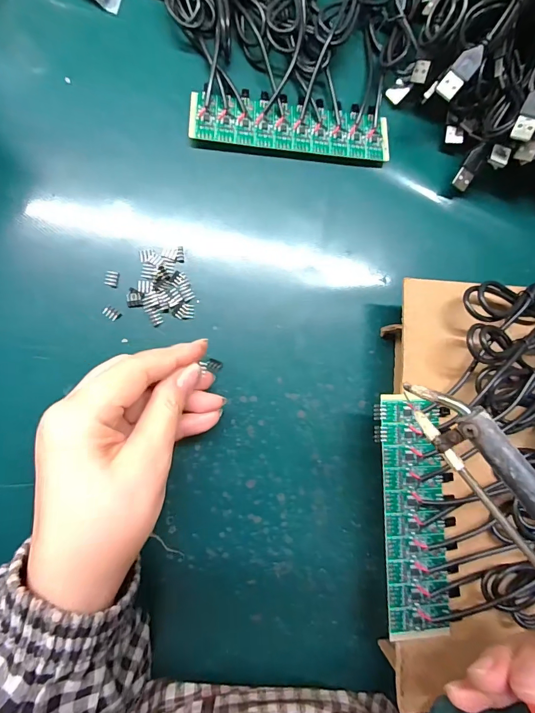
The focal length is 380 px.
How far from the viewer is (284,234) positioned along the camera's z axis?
0.877 feet

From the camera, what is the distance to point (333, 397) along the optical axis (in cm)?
26.5

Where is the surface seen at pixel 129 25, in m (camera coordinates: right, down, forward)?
(-0.095, -0.228, 0.261)

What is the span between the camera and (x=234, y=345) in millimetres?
258

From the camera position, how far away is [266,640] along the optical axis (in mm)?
247

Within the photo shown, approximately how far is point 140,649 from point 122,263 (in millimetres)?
226

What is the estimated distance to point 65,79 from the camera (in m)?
0.256

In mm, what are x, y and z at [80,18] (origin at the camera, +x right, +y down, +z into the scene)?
(-128, -230, 258)

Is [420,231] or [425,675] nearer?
[425,675]

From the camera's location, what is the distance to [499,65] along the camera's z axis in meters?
0.243

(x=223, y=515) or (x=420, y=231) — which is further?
(x=420, y=231)

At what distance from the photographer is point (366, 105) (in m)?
0.281

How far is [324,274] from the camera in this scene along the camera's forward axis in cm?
27.0

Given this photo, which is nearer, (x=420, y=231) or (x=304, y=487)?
(x=304, y=487)

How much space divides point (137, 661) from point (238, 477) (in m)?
0.108

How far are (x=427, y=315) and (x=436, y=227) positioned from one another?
3.45 inches

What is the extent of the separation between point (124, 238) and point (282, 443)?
0.569ft

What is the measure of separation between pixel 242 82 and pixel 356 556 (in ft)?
1.126

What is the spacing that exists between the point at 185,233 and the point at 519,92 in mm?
242

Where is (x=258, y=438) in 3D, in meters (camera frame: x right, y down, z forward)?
(-0.006, 0.055, 0.255)

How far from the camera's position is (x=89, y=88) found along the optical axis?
0.257 meters
